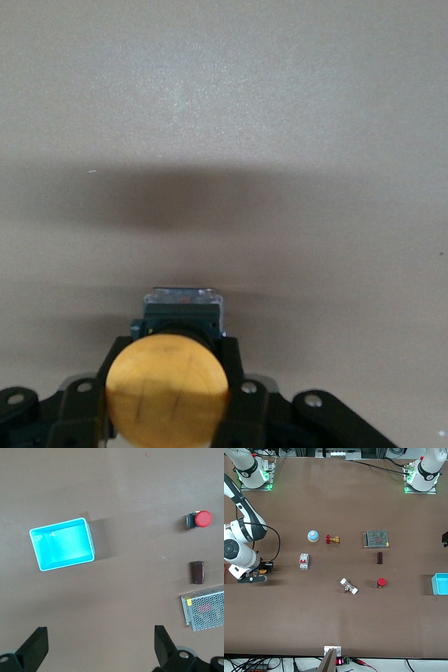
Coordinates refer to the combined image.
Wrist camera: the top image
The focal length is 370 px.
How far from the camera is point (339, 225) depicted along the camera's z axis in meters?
0.18

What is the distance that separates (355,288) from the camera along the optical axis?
190 millimetres

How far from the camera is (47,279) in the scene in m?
0.18

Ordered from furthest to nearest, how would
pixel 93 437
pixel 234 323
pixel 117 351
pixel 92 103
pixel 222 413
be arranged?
1. pixel 234 323
2. pixel 92 103
3. pixel 117 351
4. pixel 222 413
5. pixel 93 437

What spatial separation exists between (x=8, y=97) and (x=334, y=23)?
0.15m

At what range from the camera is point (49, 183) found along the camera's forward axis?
17.1 cm

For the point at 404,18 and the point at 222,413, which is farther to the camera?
the point at 404,18

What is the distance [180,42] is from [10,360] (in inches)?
7.18

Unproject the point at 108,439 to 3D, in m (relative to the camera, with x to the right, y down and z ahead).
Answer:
(-0.039, 0.074, 0.122)

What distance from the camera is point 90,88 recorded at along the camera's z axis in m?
0.16

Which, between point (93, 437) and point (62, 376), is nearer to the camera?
point (93, 437)

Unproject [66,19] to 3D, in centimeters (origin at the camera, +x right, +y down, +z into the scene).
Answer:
(-7.0, -9.1, 15.8)

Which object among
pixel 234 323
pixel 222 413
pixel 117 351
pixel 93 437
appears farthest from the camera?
pixel 234 323

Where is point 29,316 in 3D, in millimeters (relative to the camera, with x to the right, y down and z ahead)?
(-101, 48, 183)

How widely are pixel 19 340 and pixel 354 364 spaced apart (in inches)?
7.01

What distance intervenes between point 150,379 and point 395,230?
0.14 m

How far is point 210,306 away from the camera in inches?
6.18

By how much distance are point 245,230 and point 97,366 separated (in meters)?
0.11

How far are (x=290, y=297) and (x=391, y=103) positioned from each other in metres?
0.10

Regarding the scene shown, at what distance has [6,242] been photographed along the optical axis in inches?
6.90

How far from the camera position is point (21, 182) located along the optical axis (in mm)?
170

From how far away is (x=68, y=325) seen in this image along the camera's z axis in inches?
7.31

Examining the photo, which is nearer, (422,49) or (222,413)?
(222,413)
